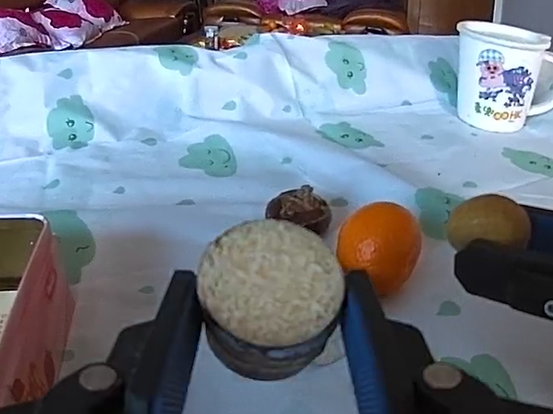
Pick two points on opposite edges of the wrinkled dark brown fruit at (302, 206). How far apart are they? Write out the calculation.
Actual size ~ 3.4 cm
Edge pixels: (275, 197), (331, 216)
Apparent size = sqrt((331 - 275)**2 + (216 - 197)**2) = 59 px
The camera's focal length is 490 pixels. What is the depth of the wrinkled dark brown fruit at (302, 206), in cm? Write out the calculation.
Distance from the camera = focal length * actual size / apparent size = 490 * 3.4 / 59 = 28.2 cm
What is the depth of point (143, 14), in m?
3.414
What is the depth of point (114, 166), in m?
0.363
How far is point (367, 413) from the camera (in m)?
0.079
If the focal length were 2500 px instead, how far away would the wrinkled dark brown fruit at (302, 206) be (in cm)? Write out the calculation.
Distance from the camera = focal length * actual size / apparent size = 2500 * 3.4 / 59 = 144.1 cm
